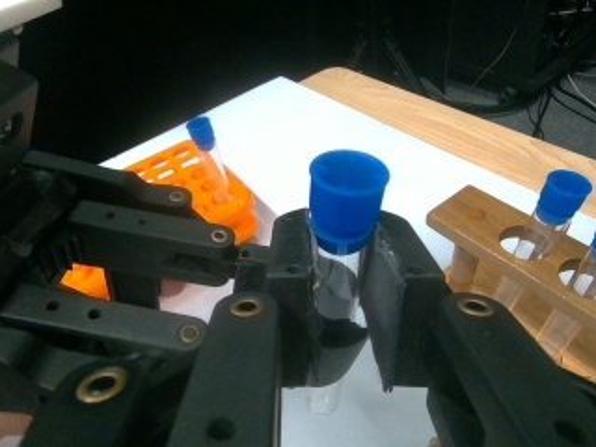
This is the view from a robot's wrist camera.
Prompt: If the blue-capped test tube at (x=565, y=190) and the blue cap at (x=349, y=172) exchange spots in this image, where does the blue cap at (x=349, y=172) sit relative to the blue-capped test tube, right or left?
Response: Right.

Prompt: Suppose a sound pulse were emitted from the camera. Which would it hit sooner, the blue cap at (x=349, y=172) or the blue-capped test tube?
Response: The blue cap.

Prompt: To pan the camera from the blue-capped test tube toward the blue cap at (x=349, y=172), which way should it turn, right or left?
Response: Left.

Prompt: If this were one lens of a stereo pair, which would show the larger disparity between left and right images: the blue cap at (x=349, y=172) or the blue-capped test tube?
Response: The blue cap.

